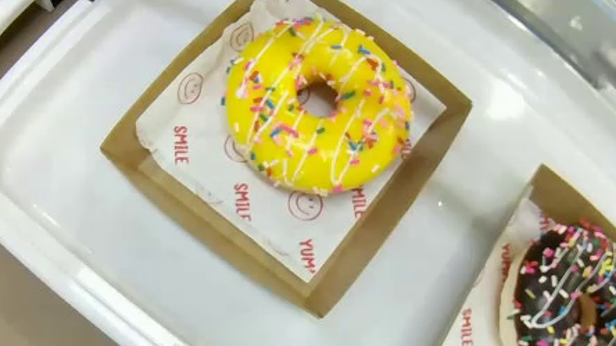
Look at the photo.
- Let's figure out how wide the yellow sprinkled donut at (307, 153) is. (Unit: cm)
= 9.0
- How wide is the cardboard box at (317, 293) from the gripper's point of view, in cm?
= 13.4
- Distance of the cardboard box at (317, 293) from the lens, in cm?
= 24.0
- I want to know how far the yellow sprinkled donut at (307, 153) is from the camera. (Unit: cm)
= 22.7
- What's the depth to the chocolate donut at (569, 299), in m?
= 0.221
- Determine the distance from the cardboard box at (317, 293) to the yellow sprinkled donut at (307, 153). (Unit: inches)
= 2.6
